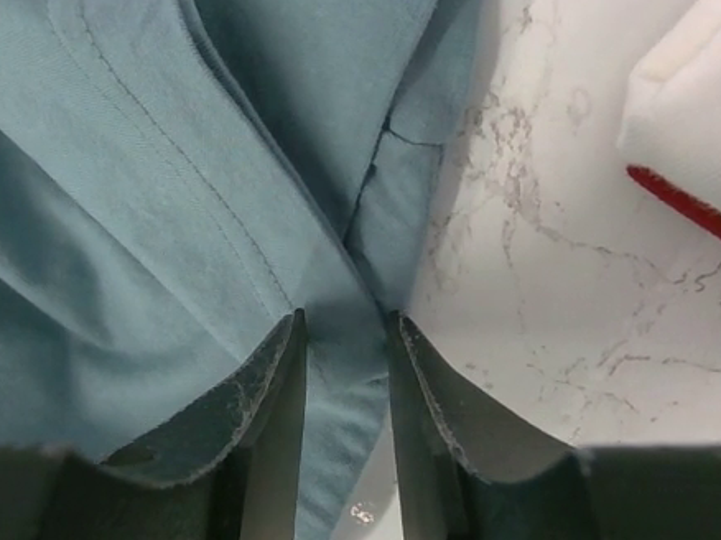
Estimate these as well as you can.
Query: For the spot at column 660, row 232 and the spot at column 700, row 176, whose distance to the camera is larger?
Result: spot at column 660, row 232
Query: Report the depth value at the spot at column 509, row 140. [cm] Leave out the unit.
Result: 13.5
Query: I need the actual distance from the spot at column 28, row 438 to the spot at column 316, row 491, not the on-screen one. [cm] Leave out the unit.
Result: 7.2
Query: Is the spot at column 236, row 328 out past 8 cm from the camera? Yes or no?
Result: Yes
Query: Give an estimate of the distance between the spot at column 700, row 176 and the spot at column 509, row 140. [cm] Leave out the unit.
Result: 5.7
